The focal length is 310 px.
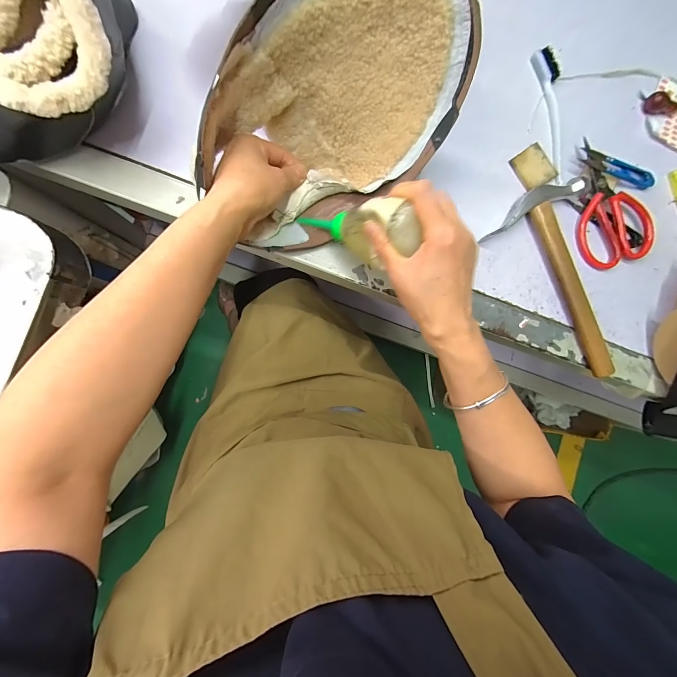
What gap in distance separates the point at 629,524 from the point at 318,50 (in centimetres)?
186.5

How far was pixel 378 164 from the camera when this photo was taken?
0.310 m

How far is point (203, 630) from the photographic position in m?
0.143

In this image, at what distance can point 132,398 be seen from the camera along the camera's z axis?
201 mm

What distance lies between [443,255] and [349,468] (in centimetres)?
18.1

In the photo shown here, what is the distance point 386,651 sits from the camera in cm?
13.4

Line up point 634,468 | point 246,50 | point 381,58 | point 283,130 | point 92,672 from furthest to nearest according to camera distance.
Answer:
point 634,468 → point 283,130 → point 381,58 → point 246,50 → point 92,672

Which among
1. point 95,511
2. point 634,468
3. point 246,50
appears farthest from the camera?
point 634,468

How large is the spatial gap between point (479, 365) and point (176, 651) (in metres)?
0.259

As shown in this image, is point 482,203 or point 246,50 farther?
point 482,203

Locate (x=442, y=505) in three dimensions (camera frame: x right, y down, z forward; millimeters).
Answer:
(71, 114, 211)

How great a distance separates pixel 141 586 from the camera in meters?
0.171

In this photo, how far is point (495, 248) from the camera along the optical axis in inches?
14.73

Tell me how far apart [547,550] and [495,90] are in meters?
0.479

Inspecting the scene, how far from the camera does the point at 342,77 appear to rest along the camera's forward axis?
0.887ft

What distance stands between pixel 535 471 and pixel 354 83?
1.265ft

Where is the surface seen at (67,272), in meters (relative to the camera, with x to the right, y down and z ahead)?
(-0.286, -0.070, 0.326)

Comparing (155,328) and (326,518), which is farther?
(155,328)

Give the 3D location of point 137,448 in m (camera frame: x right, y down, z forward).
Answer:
(-0.463, 0.254, 0.712)

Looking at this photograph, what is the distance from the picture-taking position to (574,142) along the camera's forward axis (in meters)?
0.384

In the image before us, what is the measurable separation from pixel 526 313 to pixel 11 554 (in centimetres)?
46.6

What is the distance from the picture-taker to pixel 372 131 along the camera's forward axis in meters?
0.298

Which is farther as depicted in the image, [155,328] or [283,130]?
[283,130]
